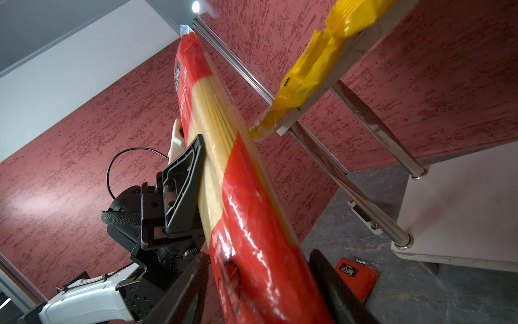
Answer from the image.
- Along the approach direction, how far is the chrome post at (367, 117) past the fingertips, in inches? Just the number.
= 12.1
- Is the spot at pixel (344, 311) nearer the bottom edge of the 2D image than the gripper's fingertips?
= yes
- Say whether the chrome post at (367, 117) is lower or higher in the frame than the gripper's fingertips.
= higher
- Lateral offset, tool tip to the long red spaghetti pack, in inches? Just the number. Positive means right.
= +0.2
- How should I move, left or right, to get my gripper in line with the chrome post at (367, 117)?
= right
